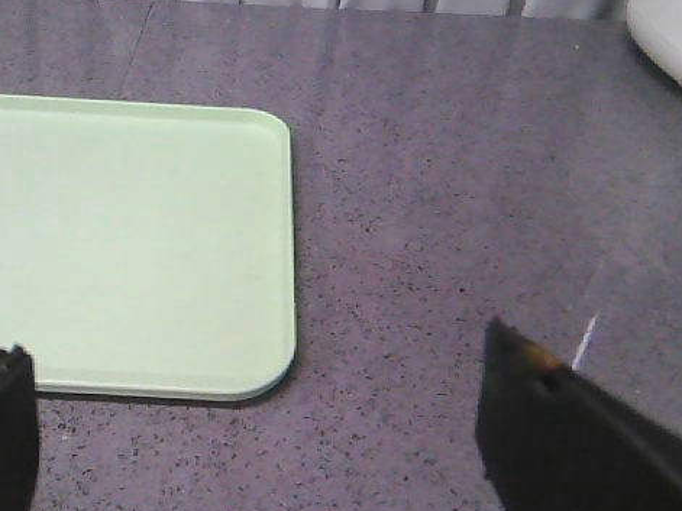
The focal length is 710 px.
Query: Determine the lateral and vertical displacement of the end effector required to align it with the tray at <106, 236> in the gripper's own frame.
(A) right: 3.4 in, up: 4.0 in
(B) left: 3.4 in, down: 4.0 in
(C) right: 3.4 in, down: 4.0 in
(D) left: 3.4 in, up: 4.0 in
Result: (B)
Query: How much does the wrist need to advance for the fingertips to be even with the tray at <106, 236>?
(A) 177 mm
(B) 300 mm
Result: (B)
